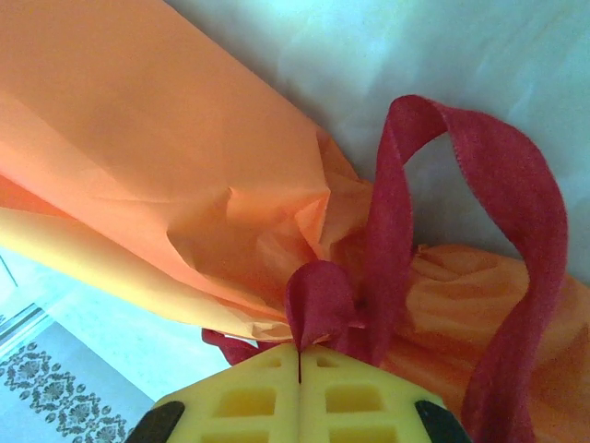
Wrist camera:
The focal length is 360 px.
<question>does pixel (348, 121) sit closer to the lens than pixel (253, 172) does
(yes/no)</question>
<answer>No.</answer>
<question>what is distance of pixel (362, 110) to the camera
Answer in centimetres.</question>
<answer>Its depth is about 11.1 centimeters.</answer>
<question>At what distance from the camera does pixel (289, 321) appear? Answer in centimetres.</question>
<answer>Around 8.6 centimeters.</answer>
